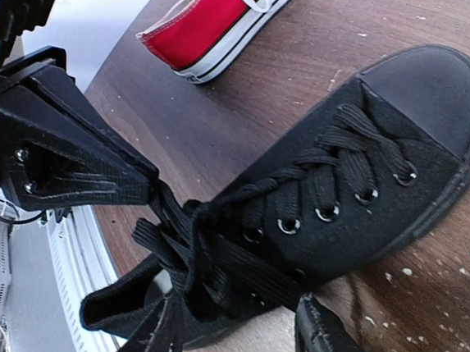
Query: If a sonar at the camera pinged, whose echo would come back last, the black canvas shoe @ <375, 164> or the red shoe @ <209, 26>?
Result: The red shoe
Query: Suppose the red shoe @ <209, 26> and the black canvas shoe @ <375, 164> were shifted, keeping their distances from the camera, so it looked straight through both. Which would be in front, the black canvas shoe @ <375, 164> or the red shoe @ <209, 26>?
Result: The black canvas shoe
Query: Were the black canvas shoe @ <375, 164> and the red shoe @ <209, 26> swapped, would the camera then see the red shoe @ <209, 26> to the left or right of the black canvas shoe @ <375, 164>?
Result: Right
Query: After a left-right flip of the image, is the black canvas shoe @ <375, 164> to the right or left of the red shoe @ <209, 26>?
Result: Left
